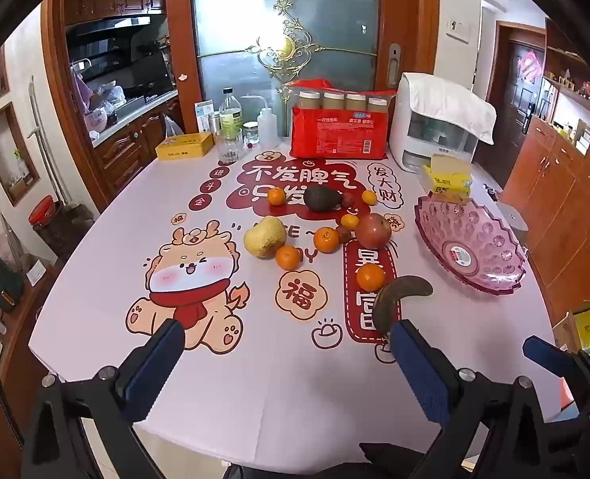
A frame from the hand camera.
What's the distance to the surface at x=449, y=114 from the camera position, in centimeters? 48.3 centimeters.
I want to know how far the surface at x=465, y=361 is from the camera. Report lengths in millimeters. 281 millimeters.
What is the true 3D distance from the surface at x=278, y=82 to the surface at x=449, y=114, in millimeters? 537 millimeters.
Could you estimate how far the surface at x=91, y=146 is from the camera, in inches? 36.8 inches.
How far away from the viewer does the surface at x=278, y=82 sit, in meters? 0.695 meters.
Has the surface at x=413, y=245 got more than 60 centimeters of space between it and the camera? No.
